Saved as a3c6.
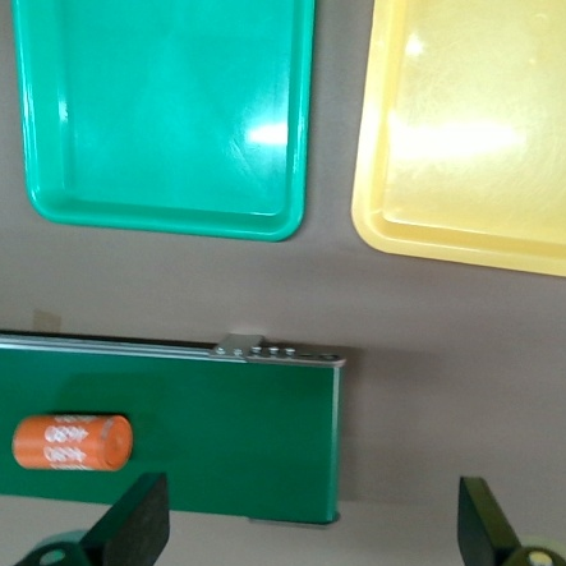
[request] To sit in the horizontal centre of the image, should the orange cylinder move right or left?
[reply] right
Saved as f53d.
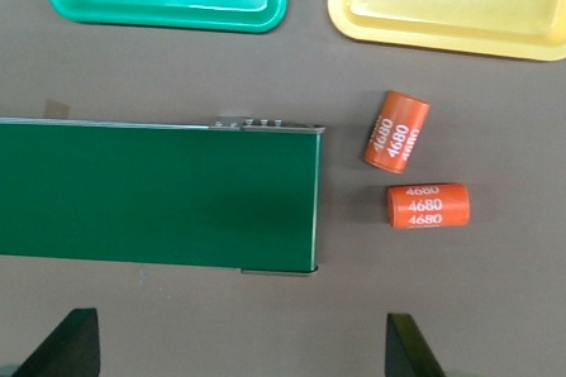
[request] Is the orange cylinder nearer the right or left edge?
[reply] right
